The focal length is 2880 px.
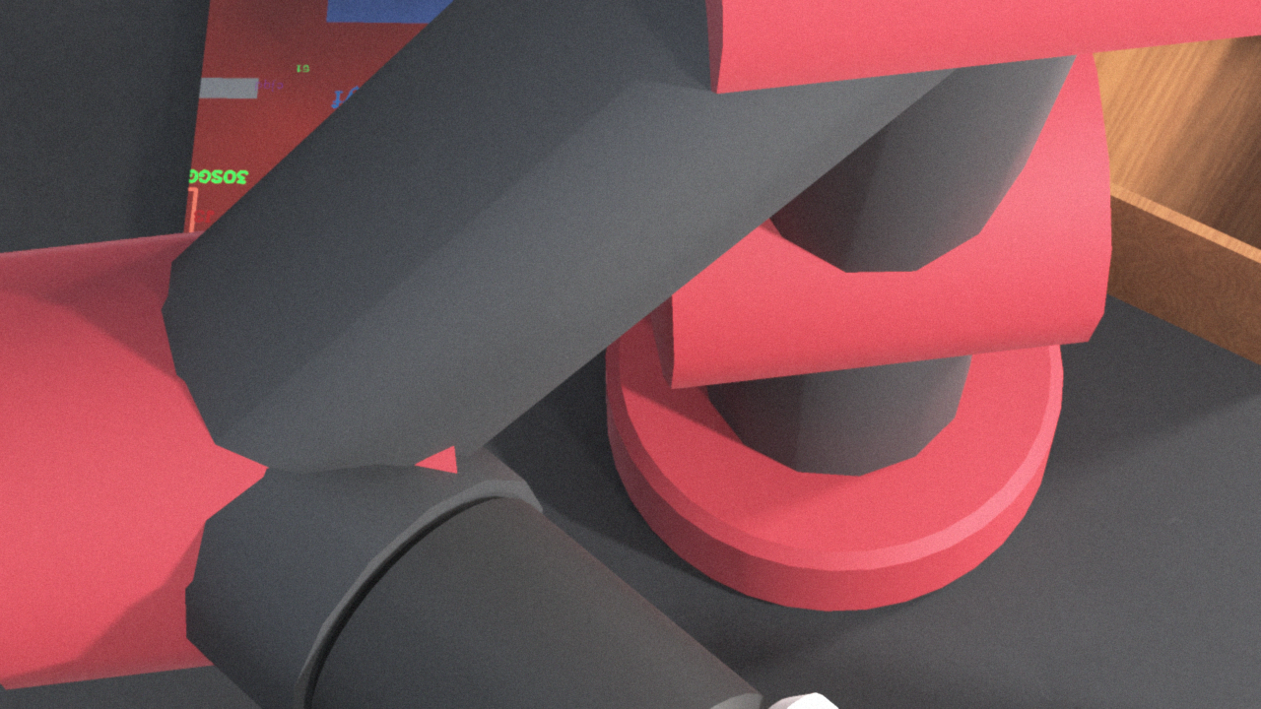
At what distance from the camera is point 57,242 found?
3.006 ft

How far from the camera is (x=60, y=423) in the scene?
63.9 cm

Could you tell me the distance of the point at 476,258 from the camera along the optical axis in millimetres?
599

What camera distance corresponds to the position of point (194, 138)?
92.3cm

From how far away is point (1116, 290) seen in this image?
901mm

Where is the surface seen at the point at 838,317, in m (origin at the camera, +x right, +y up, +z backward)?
(0.053, 0.009, -0.734)

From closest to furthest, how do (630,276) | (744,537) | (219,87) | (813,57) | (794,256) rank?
(813,57) → (630,276) → (794,256) → (744,537) → (219,87)

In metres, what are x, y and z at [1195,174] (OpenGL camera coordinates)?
(0.181, 0.058, -0.924)

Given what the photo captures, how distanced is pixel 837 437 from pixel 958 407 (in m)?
0.049

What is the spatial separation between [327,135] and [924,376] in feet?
0.752

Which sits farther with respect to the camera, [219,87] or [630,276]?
[219,87]

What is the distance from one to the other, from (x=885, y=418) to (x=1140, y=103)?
0.621 feet

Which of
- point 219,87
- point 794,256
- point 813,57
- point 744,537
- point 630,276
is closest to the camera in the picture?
point 813,57

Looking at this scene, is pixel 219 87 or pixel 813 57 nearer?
pixel 813 57

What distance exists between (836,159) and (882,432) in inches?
9.25

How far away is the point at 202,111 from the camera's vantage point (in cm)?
92.8

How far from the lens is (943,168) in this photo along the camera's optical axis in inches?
25.66

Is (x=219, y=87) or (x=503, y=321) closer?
(x=503, y=321)

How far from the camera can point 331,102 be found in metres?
0.930

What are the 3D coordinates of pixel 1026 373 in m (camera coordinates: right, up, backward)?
(0.117, -0.006, -0.851)

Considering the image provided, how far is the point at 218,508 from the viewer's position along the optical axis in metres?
0.642

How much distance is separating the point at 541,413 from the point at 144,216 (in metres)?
0.147

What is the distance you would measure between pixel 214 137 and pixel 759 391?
22.0cm
